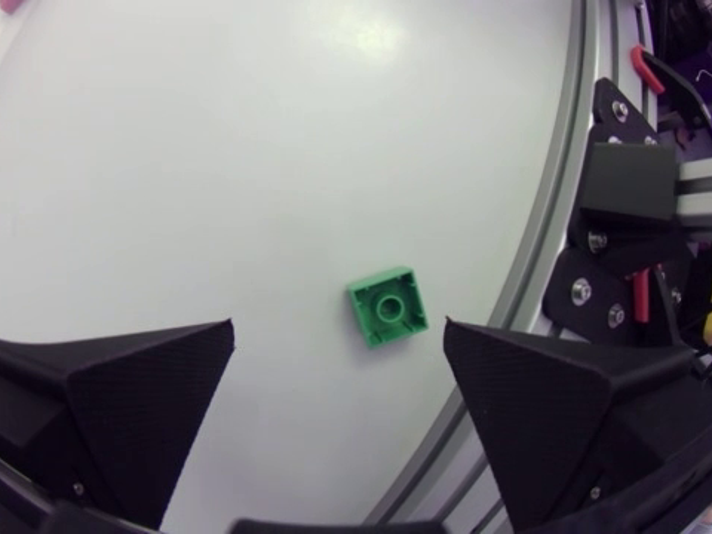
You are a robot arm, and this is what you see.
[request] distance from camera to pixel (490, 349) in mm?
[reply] 82 mm
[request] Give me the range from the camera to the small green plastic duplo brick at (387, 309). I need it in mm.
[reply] 172 mm
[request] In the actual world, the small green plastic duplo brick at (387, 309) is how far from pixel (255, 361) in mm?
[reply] 77 mm
